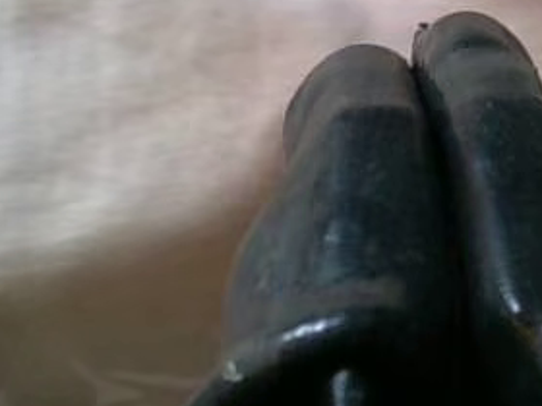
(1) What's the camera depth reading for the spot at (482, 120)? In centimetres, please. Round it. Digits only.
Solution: 7
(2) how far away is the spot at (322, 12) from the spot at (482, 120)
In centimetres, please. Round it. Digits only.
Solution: 6
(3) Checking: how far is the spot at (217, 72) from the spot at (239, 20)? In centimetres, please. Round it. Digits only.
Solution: 1
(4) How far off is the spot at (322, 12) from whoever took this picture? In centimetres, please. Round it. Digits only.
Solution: 12
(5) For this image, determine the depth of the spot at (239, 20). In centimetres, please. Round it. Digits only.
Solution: 13
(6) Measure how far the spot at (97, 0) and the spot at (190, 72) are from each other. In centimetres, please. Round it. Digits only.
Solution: 2
